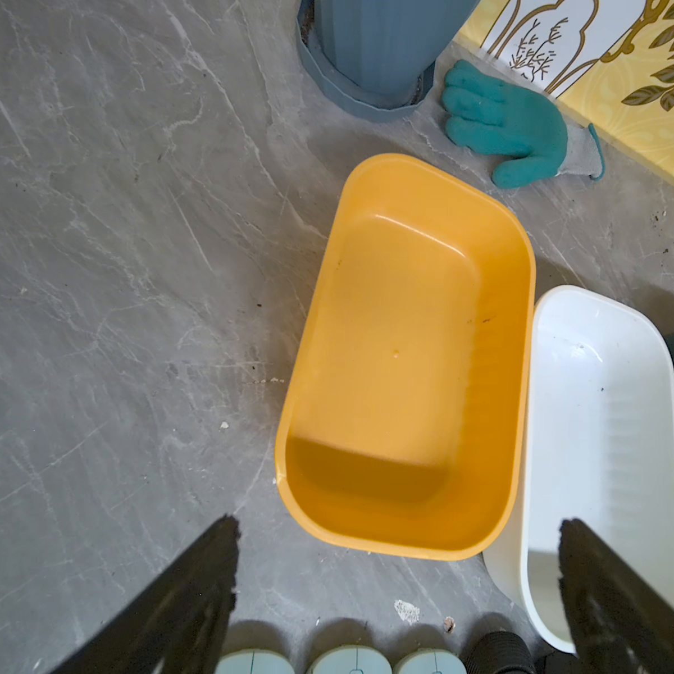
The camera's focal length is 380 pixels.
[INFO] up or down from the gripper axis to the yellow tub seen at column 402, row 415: down
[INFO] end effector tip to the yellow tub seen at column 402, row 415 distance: 0.21 metres
